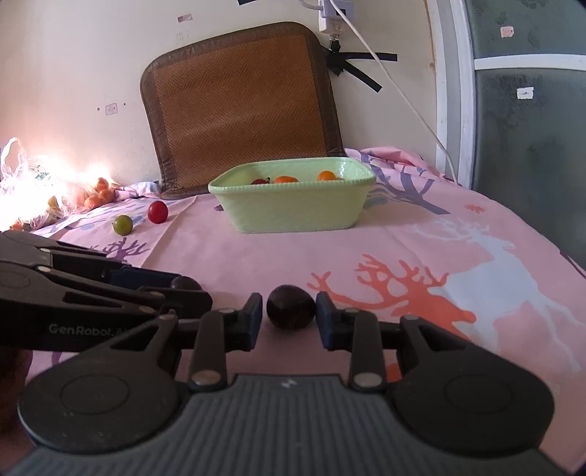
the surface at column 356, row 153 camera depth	53 cm.
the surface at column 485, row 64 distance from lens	33 cm.
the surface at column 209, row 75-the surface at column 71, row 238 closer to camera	The surface at column 71, row 238.
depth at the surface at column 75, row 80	43 cm.
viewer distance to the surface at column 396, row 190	39 cm.
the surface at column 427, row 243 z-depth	23 cm.
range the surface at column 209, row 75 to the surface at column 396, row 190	41 cm.
